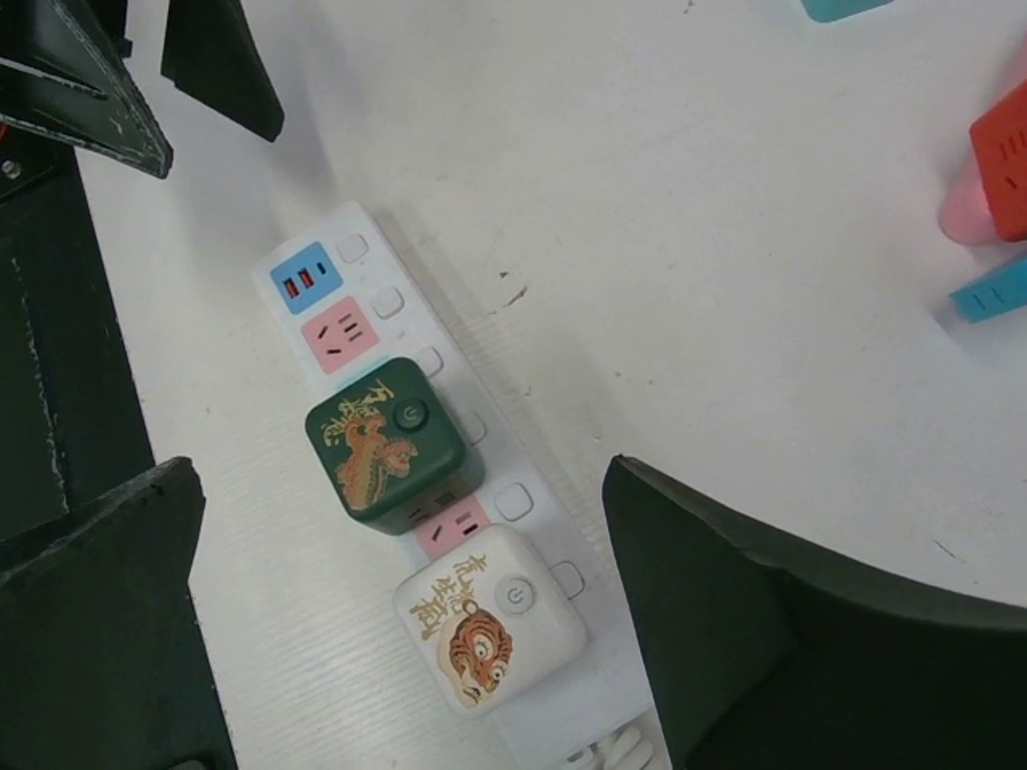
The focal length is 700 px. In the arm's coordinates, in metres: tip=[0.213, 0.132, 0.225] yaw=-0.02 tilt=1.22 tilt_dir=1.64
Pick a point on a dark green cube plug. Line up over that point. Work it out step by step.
Dark green cube plug: at (382, 432)
Going straight down, the gripper lands at: (487, 539)
Error right in the picture ≈ -0.041 m
Error up in the picture ≈ 0.045 m
Picture right, in the arm's axes = (cos(yaw), sin(yaw)) = (cos(-0.02), sin(-0.02)) = (1.000, -0.020)
Picture up, in the arm's axes = (-sin(yaw), cos(yaw)) = (0.020, 1.000)
Move = error right × picture right + error up × picture up = -0.041 × (1.000, -0.020) + 0.045 × (0.020, 1.000) = (-0.040, 0.046) m
New position = tip + move = (0.213, 0.132) + (-0.040, 0.046) = (0.173, 0.178) m
Distance to move = √((-0.040)² + 0.046²) = 0.061 m
Already lined up (within 0.02 m)? 0.061 ≥ 0.02, so no
